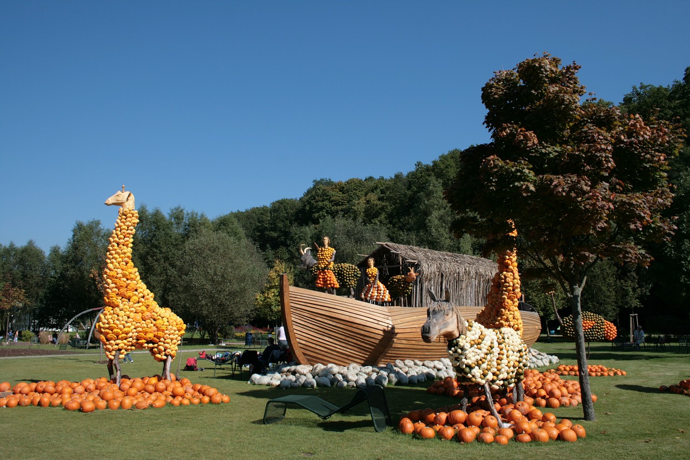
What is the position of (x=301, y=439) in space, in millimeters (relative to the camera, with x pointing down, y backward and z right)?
(2851, -6840, -599)

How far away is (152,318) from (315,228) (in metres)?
45.9

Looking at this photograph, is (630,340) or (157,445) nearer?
(157,445)

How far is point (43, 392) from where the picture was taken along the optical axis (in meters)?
9.70

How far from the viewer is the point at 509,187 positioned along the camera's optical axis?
815cm

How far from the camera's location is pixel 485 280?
22.2m

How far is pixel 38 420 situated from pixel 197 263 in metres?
26.6

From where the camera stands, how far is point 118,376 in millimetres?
9898

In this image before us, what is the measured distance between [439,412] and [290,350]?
6.06 meters

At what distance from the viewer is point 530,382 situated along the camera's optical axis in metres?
10.7

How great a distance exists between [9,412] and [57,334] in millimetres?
34444

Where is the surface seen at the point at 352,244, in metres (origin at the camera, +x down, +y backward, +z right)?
(1.17, -41.97, 0.65)

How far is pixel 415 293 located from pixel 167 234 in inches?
1047

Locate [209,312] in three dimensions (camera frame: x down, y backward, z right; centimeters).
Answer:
(535, -3256, -880)

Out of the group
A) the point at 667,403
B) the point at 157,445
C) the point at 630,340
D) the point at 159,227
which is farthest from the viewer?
the point at 159,227

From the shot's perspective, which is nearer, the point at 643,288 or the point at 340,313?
the point at 340,313

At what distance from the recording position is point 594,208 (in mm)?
7410

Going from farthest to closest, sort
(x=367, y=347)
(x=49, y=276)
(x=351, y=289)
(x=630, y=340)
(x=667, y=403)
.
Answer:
(x=49, y=276)
(x=630, y=340)
(x=351, y=289)
(x=367, y=347)
(x=667, y=403)

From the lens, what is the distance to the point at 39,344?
30.8 m

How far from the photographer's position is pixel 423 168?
5534 centimetres

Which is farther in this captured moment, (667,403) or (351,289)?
(351,289)

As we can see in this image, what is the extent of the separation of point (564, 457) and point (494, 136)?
18.3ft

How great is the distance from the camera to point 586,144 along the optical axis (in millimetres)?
8055
